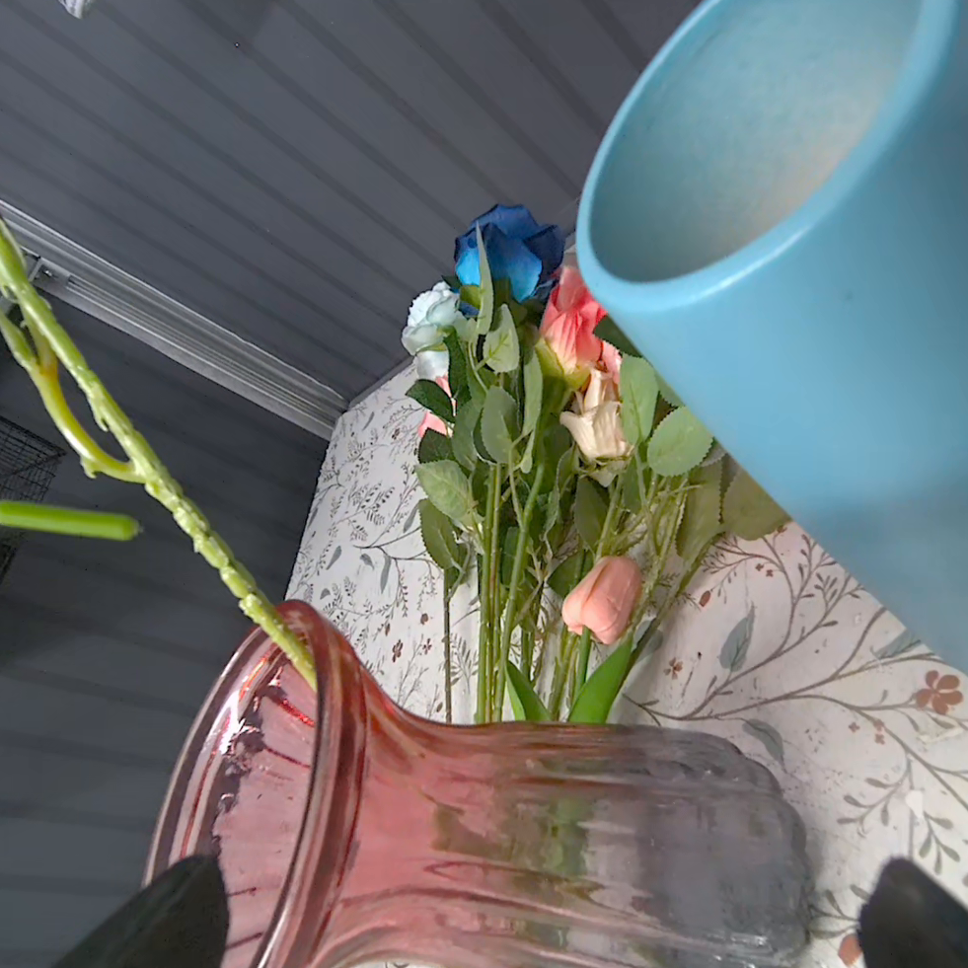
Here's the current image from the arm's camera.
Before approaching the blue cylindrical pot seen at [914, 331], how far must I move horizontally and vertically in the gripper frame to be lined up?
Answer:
right: 5.7cm; up: 6.6cm
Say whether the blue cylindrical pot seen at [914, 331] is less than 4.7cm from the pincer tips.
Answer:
nope
